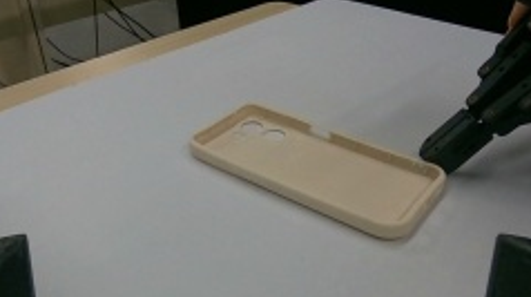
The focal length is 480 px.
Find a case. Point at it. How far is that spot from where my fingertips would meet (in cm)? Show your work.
Where the fingertips would meet: pixel (263, 247), depth: about 11.2 cm
Case: pixel (317, 166), depth: about 34.4 cm
Ahead = object depth - fingertip depth = 34.4 - 11.2 = 23.2 cm
Right of the fingertips: about 6.1 cm
Down from the fingertips: about -4.4 cm
Total distance = sqrt(ahead^2 + right^2 + down^2) = sqrt(23.2^2 + 6.1^2 + (-4.4)^2) = 24.4 cm
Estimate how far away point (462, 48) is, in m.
0.515
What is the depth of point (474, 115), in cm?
31.5
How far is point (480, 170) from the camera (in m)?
0.338
